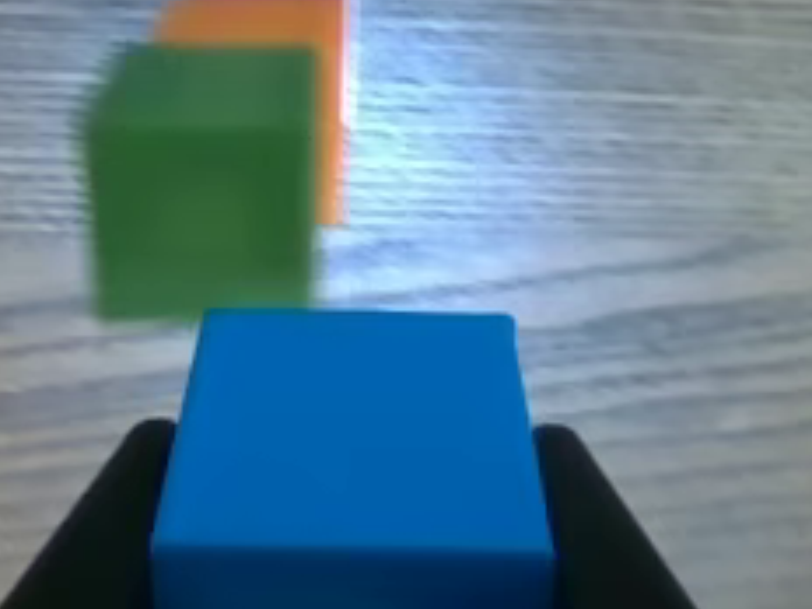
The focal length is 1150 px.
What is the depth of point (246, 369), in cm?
8.8
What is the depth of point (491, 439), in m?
0.082
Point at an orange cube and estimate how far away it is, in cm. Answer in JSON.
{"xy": [222, 19], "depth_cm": 16.2}
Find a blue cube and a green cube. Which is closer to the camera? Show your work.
Blue cube: pixel (355, 533), depth ≈ 7.5 cm
Green cube: pixel (204, 110), depth ≈ 12.9 cm
Compare the depths: 7.5 < 12.9
Answer: blue cube
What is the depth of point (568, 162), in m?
0.235
